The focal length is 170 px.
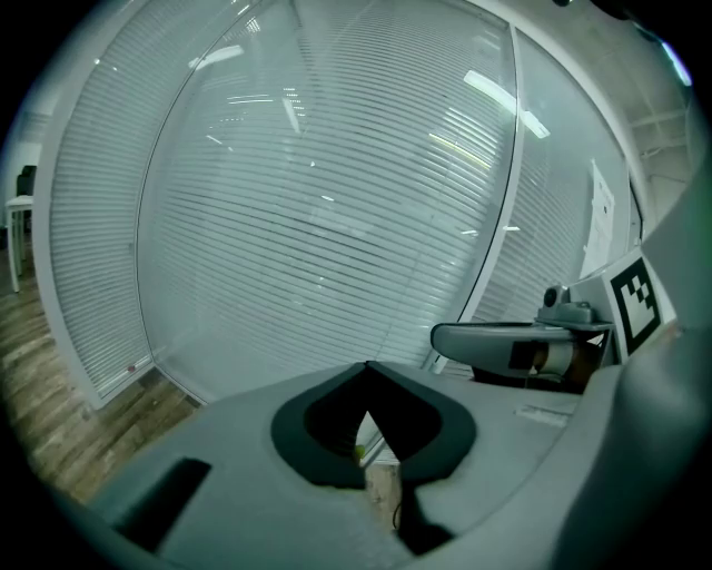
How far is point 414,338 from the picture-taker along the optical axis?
1.491 feet

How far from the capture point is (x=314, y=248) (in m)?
0.40

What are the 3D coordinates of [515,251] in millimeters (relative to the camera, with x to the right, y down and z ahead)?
(444, -89, 383)

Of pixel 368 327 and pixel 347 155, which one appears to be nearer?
pixel 347 155

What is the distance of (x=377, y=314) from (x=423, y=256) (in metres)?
0.19

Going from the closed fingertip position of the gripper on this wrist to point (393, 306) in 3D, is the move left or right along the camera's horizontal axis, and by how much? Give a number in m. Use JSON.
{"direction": "right", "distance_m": 0.072}

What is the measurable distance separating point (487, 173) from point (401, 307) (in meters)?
0.44

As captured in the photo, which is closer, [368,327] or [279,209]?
[279,209]

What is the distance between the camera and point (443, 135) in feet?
1.07

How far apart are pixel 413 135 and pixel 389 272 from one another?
35.5cm

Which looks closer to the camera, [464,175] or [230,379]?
[464,175]

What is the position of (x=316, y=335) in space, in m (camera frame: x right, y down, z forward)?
(-0.130, 0.152, 0.451)

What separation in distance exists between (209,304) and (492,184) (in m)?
0.91

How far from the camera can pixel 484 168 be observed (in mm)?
340

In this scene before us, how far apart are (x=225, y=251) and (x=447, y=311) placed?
0.65m

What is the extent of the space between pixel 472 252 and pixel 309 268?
0.42 meters

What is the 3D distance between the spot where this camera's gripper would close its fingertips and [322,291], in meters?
0.33

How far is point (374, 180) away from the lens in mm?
360

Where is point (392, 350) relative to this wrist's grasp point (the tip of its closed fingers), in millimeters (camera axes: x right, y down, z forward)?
(78, 145, 352)

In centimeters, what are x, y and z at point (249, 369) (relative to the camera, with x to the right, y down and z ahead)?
(-39.6, 30.7, 48.5)

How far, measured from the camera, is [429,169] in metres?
0.35

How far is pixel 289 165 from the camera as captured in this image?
0.35 m

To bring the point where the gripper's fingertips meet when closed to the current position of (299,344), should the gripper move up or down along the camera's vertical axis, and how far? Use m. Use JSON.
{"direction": "down", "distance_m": 0.131}

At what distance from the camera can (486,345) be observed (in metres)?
0.10

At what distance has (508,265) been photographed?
1.292ft
